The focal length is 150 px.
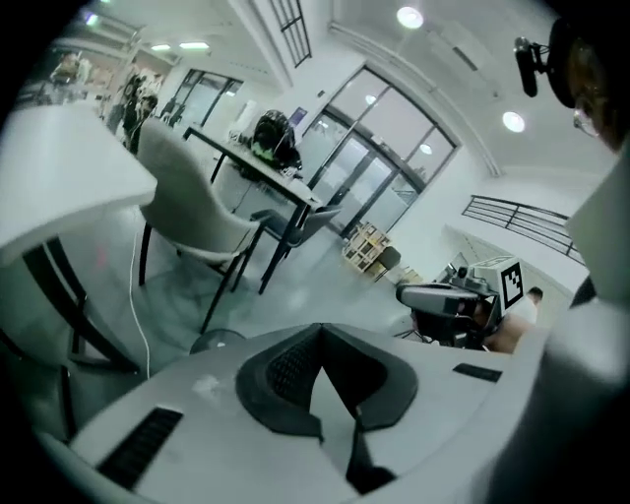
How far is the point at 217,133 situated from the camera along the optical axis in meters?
2.730

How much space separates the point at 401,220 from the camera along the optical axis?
144.30 inches

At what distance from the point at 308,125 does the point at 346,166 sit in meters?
1.424

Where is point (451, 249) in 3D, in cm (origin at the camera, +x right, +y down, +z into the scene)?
(408.3, -5.3, 369.2)

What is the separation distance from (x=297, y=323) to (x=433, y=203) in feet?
14.361

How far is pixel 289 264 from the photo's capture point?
1606 millimetres

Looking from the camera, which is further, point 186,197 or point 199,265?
point 199,265

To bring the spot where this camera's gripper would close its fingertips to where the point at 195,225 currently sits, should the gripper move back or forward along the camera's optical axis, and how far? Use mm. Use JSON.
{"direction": "forward", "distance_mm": 186}

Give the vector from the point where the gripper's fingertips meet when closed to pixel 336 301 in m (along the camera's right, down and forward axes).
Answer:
(0.185, 0.502, 1.471)

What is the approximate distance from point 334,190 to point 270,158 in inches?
119.49

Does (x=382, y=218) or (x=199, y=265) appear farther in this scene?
(x=382, y=218)

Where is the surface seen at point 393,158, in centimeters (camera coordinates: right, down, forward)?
(198.2, -245.7, 334.4)

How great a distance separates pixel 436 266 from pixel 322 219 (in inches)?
188.54

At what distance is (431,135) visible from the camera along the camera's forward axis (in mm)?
2937

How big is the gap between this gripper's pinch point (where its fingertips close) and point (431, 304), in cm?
14.5

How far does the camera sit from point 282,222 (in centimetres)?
114.8

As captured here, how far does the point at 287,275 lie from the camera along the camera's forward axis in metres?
1.425

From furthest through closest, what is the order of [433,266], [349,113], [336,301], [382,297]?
[433,266], [349,113], [382,297], [336,301]

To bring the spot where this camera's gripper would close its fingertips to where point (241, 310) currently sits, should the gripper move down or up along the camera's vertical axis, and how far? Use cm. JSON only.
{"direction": "down", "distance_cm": 31.8}

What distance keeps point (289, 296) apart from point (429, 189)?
13.939ft

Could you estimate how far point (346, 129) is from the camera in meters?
3.179

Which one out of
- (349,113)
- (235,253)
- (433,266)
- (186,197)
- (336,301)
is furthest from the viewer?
(433,266)

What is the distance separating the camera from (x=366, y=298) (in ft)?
6.900

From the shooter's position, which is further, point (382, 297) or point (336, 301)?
point (382, 297)

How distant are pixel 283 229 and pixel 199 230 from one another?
77.5 cm

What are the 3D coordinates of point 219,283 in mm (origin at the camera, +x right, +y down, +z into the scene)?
(-655, 209, 864)

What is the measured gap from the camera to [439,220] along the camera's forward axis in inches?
135.83
